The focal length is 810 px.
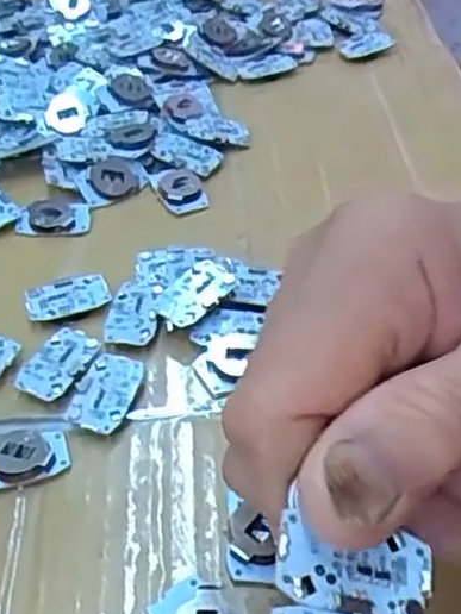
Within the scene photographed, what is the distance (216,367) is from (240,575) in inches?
2.81

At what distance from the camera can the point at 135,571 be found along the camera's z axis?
0.217 m

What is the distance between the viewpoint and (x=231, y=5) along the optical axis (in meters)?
0.458

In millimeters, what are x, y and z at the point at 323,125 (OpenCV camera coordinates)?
(43, -85, 379)

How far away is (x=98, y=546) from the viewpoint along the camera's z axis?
223 millimetres

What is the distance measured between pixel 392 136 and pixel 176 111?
0.098m

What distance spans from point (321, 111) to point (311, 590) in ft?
0.927

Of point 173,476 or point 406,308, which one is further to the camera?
point 173,476

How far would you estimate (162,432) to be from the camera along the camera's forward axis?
0.816 feet

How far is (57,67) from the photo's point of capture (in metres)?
0.389

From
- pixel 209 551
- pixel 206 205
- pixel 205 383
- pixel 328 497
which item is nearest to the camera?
pixel 328 497

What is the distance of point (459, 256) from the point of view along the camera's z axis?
170mm

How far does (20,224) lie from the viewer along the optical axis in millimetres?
320

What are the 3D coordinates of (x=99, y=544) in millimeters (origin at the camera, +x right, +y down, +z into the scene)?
(-36, 66, 223)

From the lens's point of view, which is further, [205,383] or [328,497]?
[205,383]

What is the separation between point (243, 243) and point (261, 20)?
17.9 cm

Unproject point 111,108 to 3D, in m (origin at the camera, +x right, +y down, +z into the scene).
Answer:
(-0.055, -0.091, 0.367)

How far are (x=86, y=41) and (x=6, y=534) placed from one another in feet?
0.887

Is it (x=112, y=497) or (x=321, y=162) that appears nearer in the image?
(x=112, y=497)

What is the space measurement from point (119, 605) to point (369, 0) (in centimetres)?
36.8

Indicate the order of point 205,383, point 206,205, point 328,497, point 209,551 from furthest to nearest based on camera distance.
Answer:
1. point 206,205
2. point 205,383
3. point 209,551
4. point 328,497

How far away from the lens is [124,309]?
0.925 ft

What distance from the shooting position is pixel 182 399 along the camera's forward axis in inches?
10.17
